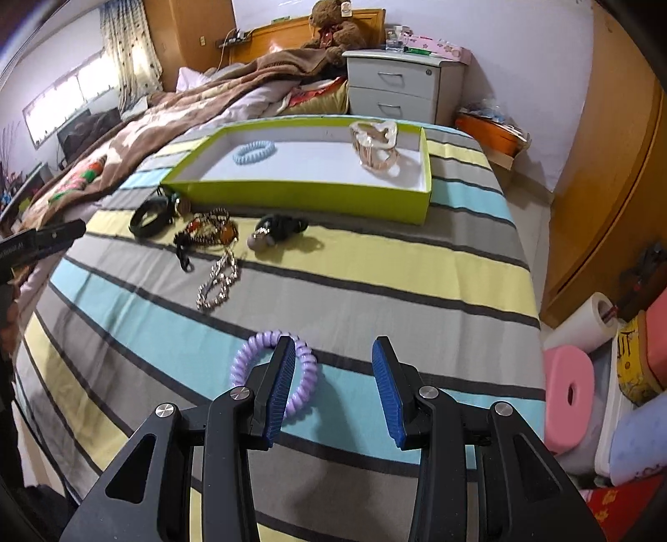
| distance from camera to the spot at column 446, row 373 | 13 cm |
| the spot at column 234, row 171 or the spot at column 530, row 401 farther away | The spot at column 234, row 171 |
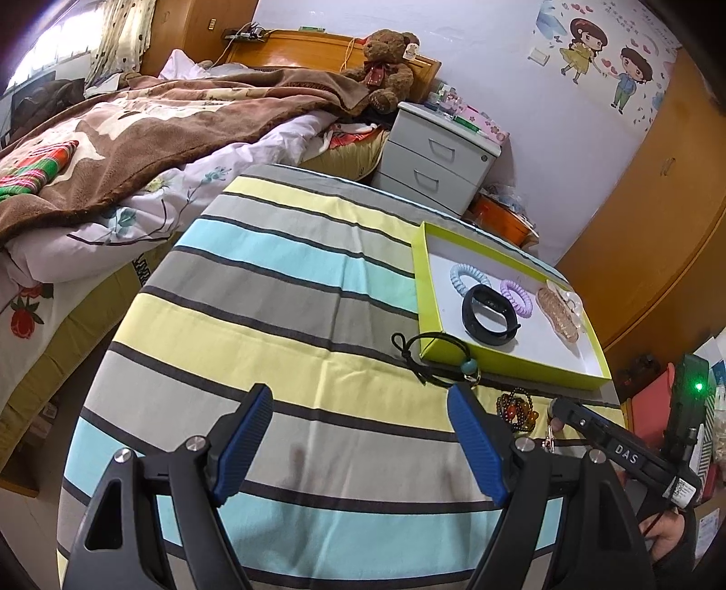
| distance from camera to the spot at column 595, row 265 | 83 cm |
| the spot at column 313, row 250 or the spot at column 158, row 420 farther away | The spot at column 313, row 250 |
